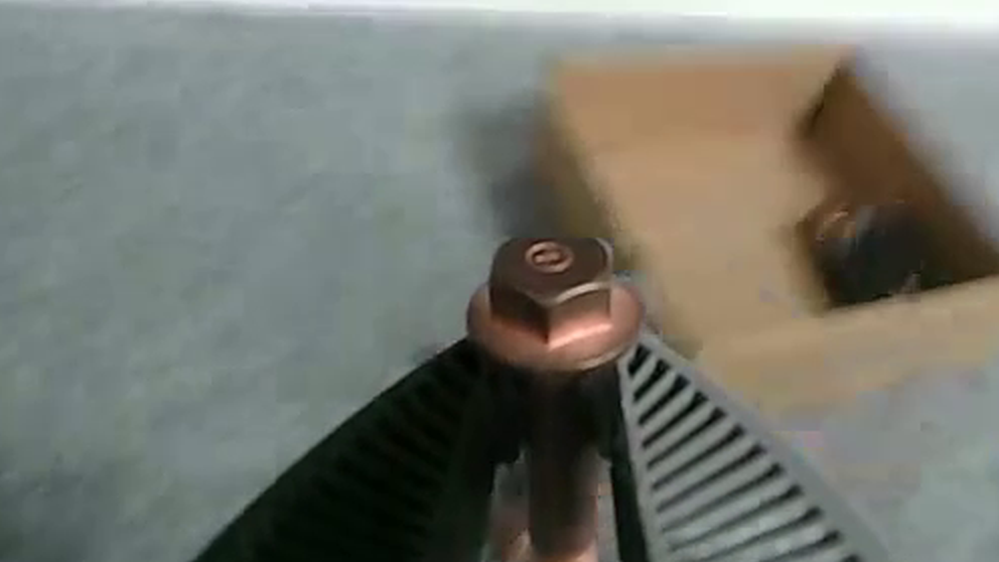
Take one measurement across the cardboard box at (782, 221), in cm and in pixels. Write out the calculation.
Physical size ≈ 17.1 cm
Edge pixels: (622, 60), (929, 369)
Apparent size = sqrt((929 - 622)^2 + (369 - 60)^2) = 436 px
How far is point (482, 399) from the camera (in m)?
0.11
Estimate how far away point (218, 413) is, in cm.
29.4
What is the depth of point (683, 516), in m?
0.09
